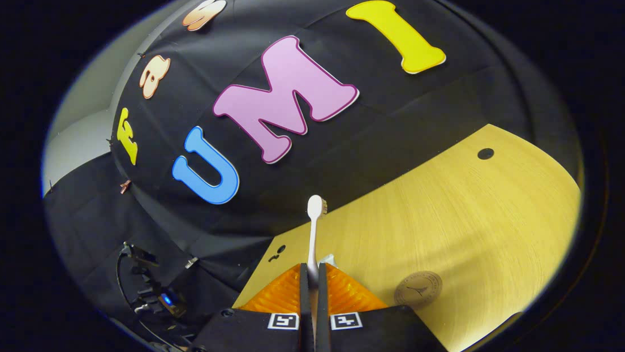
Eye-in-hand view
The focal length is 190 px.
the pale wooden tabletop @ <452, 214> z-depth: 11.8 in
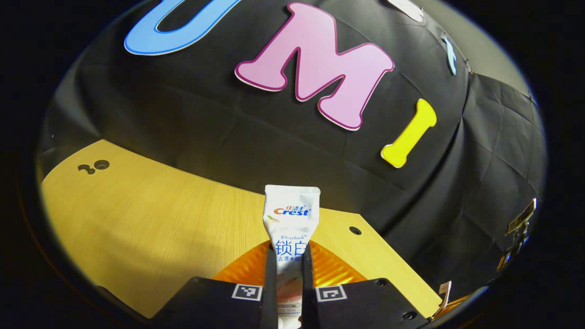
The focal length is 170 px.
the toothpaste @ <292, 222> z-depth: 5.0 in
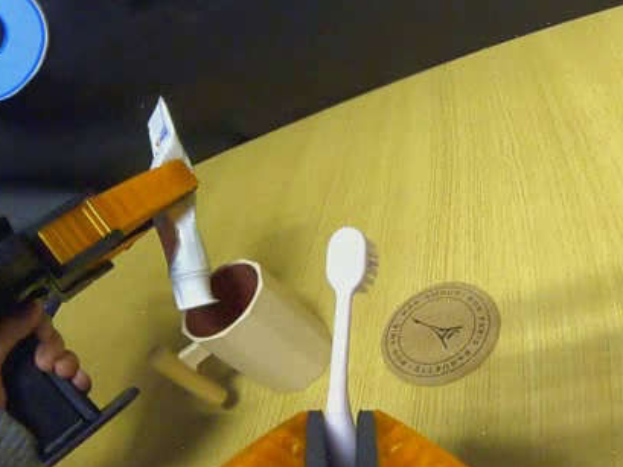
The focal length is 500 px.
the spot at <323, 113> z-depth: 28.2 in
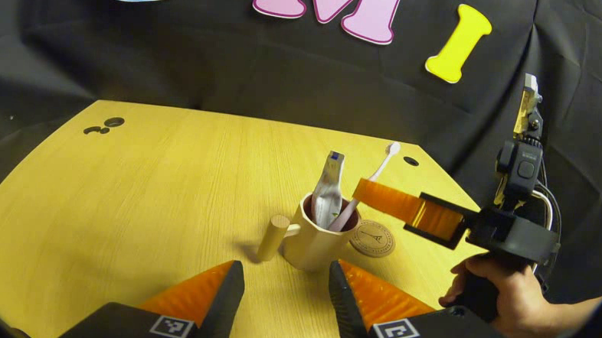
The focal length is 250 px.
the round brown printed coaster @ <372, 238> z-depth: 15.3 in
